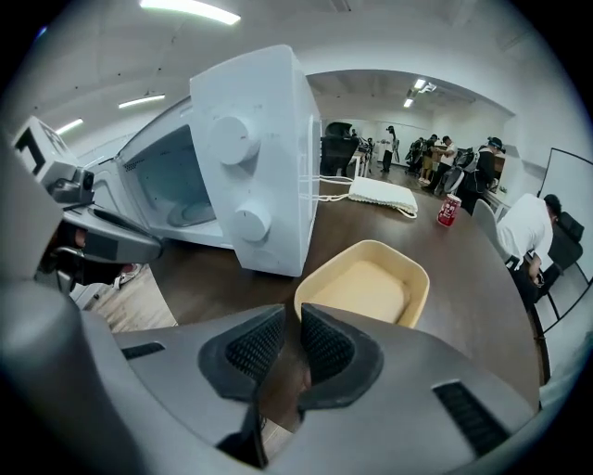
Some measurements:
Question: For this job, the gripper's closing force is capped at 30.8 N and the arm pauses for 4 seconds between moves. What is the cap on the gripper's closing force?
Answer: 30.8 N

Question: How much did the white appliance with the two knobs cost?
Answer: The photo can't tell us what it cost.

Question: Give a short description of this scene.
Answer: A gripper is held over a dark table in a bright indoor room, close to a white appliance with its door open. An empty tray and a drinks can are also on the table. Several people are standing or sitting in the background.

Question: i need the depth for the microwave @ (256,157)
Answer: 0.101 metres

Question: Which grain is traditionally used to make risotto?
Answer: Rice, often arborio

Question: How far is the container @ (366,284) from where the picture was taken?
Answer: 0.169 metres

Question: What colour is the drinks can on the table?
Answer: Mostly red

Question: Kindly provide the distance between the microwave @ (256,157) and the container @ (366,284).
Answer: 0.192 metres

